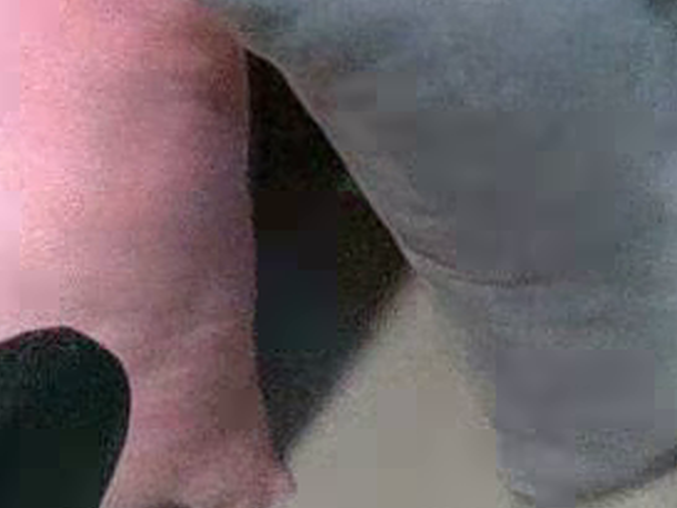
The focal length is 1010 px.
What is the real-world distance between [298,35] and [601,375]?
232mm

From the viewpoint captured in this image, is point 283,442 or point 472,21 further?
point 283,442

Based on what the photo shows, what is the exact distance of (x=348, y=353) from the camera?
0.63 metres

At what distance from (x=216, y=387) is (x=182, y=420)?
0.03 m

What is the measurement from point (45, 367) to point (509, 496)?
525 millimetres

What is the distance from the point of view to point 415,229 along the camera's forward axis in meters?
0.43

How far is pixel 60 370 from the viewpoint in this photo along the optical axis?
88mm

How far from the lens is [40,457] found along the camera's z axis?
79 mm

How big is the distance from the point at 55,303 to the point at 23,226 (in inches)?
1.58

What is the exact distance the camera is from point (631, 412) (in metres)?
0.51

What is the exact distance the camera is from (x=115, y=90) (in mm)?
405

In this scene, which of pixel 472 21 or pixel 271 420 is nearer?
pixel 472 21

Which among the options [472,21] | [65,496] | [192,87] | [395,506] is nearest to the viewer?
[65,496]

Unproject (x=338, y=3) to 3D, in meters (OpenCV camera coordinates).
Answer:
(0.000, -0.081, 0.331)

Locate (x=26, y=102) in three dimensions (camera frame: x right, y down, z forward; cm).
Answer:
(-12.3, -5.9, 40.1)

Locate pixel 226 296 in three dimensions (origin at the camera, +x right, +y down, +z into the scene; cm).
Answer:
(-5.5, 2.1, 50.0)

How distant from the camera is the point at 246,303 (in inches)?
20.43

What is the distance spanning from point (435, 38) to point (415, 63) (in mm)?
12

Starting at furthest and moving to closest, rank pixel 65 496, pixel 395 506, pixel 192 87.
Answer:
1. pixel 395 506
2. pixel 192 87
3. pixel 65 496

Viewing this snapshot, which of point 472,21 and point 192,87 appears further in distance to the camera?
point 192,87

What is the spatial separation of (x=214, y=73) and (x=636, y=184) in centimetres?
17.7

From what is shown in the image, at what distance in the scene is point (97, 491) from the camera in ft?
0.31

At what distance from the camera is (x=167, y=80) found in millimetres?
412
